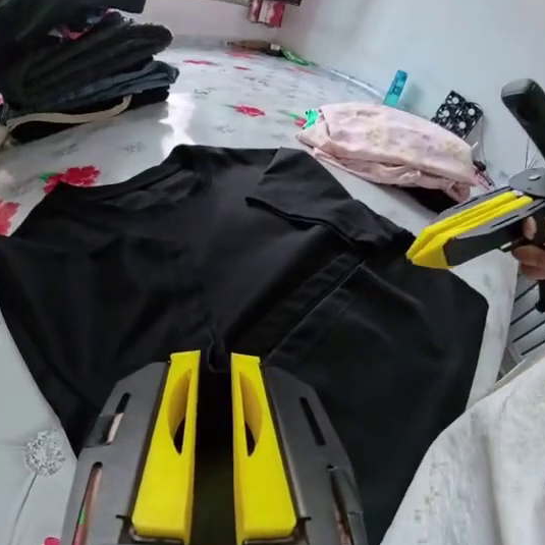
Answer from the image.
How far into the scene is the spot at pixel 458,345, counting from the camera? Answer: 0.312 m.
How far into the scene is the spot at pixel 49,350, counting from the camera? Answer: 0.176 m.
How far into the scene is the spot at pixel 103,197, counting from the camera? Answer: 0.313 m.
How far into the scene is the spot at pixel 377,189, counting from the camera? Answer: 0.546 m.
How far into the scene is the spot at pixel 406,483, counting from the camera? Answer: 0.190 m.
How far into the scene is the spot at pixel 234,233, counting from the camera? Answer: 0.322 m.
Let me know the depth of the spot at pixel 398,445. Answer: 0.210 m.
